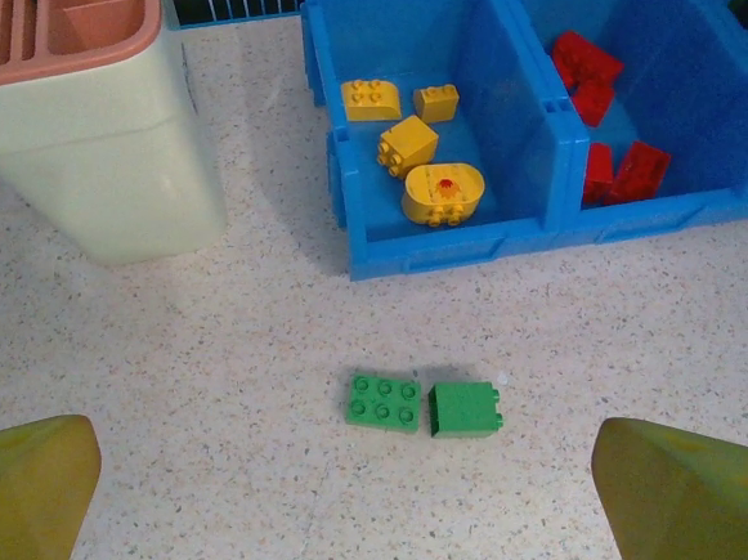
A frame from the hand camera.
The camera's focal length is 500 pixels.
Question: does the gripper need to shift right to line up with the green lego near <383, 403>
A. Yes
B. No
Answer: A

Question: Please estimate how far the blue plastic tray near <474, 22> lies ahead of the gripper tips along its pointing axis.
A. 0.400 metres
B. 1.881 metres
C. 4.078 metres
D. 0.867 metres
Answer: A

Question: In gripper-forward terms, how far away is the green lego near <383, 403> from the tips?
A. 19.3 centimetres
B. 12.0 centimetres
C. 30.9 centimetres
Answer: A

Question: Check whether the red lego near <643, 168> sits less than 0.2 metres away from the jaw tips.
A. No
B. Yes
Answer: A

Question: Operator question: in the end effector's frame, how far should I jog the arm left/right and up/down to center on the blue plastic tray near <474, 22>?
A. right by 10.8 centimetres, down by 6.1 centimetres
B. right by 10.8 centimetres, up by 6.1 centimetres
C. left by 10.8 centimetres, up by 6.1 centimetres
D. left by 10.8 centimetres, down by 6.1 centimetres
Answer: B

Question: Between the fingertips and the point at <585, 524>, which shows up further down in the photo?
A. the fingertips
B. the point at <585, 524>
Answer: B

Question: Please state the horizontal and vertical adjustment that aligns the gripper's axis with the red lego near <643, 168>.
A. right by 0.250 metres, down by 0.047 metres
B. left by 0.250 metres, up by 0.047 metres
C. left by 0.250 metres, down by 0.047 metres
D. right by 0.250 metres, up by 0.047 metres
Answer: A

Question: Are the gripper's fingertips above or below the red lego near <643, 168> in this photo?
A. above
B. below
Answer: B

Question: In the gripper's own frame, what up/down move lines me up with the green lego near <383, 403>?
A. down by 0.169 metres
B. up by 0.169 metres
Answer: A

